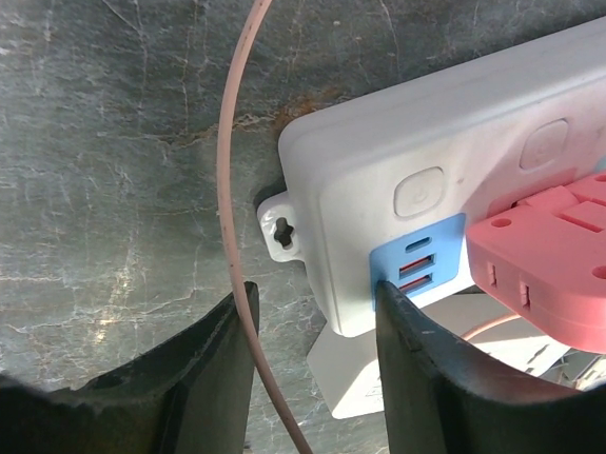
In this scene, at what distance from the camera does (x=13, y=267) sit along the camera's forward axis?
130mm

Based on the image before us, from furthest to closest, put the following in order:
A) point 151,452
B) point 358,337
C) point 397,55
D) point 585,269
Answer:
point 358,337, point 397,55, point 585,269, point 151,452

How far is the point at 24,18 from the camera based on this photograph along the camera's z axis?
94 millimetres

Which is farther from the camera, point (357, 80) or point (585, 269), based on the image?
point (357, 80)

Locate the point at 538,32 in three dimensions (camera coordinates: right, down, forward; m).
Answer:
(0.074, -0.061, 0.141)

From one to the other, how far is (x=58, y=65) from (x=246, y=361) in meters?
0.082

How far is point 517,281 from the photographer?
4.48 inches

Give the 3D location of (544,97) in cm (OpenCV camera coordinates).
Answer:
(6.4, -3.4, 11.8)

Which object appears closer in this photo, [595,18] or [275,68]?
[275,68]

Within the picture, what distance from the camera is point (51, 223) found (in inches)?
4.92

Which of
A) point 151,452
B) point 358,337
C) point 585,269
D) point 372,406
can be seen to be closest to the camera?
point 151,452

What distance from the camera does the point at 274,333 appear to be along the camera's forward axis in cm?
19.6

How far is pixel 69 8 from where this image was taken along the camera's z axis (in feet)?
0.311

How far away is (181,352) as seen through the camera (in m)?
0.090

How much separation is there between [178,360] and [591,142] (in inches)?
5.22

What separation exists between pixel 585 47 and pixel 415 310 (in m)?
0.091

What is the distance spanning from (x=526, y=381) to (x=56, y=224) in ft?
0.391

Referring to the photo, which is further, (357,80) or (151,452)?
(357,80)

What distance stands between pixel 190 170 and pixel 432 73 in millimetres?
75

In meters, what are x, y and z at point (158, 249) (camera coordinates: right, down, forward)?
(-0.045, 0.007, 0.144)

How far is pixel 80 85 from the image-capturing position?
0.345 feet

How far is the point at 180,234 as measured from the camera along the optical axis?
14.3cm

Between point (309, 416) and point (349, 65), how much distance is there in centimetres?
20.7
